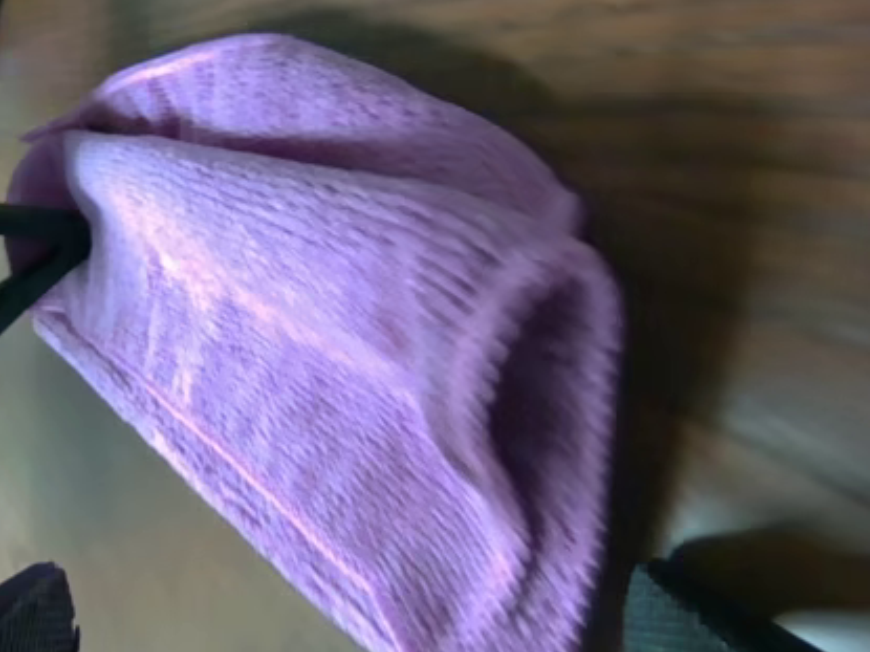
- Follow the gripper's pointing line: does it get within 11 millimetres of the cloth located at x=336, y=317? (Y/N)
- N.
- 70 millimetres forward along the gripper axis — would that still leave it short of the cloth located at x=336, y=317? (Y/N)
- N.
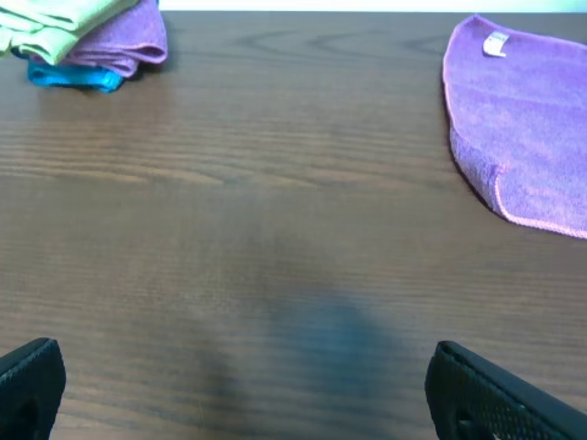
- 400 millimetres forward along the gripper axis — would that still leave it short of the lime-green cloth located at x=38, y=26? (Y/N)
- N.
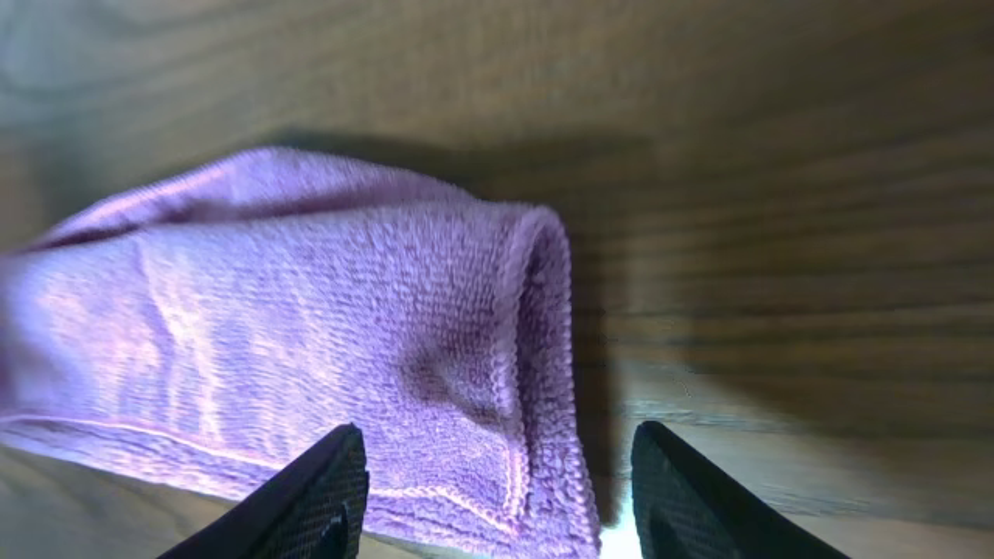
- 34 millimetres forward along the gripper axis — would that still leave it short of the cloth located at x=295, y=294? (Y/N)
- Y.
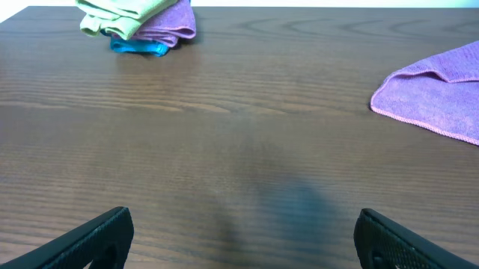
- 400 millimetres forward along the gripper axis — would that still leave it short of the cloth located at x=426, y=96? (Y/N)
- N.
